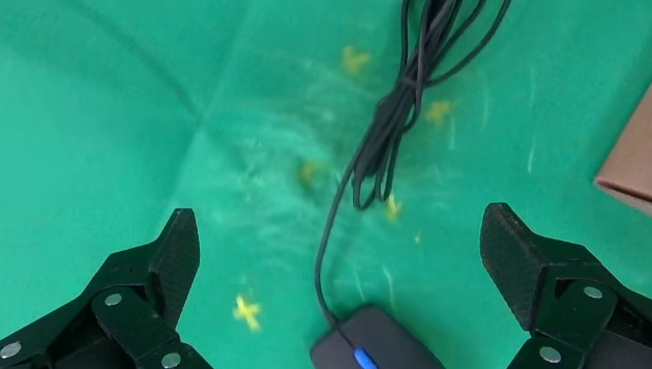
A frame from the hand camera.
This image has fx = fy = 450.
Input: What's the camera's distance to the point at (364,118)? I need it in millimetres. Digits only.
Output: 235
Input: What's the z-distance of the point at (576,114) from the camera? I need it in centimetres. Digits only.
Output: 27.3
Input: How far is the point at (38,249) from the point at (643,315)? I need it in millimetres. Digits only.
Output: 232
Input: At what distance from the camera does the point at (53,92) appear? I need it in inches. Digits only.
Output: 7.5
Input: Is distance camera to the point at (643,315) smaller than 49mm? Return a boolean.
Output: False
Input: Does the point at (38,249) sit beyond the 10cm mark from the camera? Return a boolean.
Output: True
